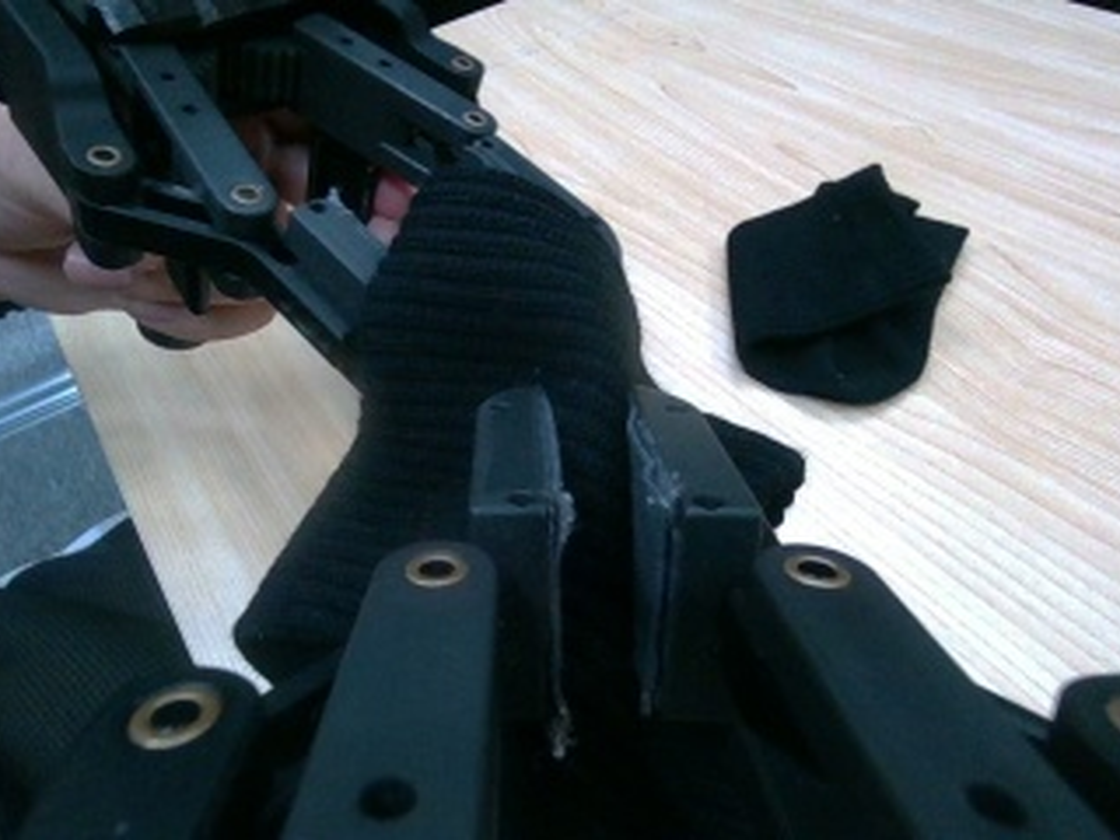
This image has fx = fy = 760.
The physical width of the black knitted sock near (838, 260) comes out to 82 mm.
In camera coordinates, the black knitted sock near (838, 260) has a depth of 290 mm.
